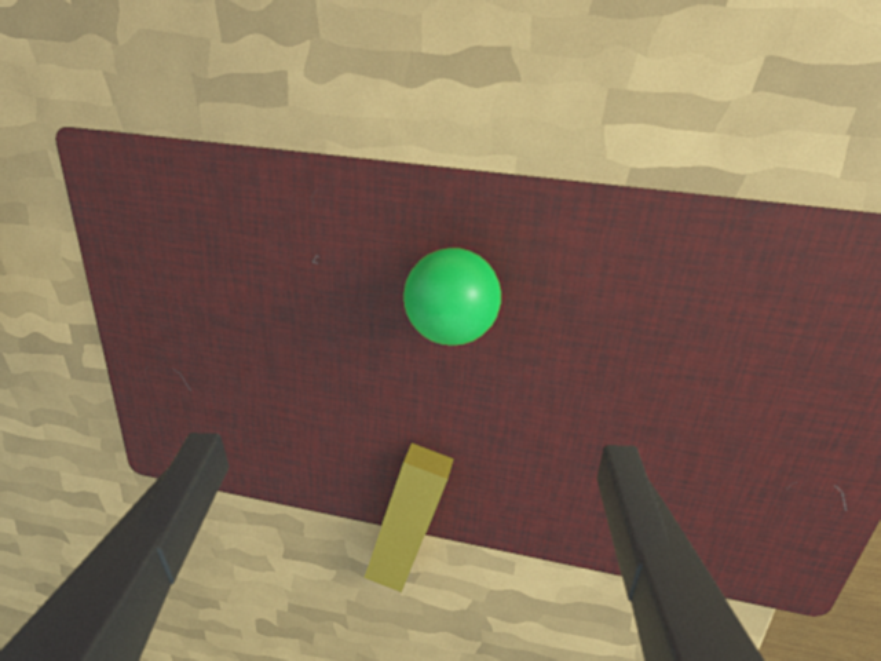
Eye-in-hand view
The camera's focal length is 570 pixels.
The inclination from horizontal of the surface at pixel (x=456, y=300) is 23 deg.
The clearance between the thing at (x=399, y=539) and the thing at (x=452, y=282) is 7.6 cm.
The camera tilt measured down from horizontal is 62 deg.
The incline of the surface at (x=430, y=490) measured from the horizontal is 0 deg.
